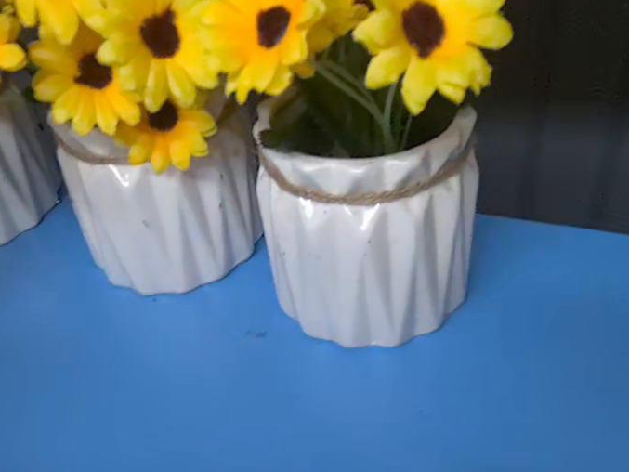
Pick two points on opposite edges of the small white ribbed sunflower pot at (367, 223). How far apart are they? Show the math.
Actual span ≈ 8.2 cm
Edges: (270, 256), (472, 218)
Span in the image = sqrt((472 - 270)^2 + (256 - 218)^2) = 206 px
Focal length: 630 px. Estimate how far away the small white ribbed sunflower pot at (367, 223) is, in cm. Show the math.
Depth = focal length * actual span / span in the image = 630 * 8.2 / 206 = 25.1 cm
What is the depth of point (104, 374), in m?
0.269
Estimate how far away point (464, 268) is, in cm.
26.5
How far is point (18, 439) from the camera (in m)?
0.247
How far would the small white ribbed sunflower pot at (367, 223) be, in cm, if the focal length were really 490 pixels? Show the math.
Depth = focal length * actual span / span in the image = 490 * 8.2 / 206 = 19.5 cm
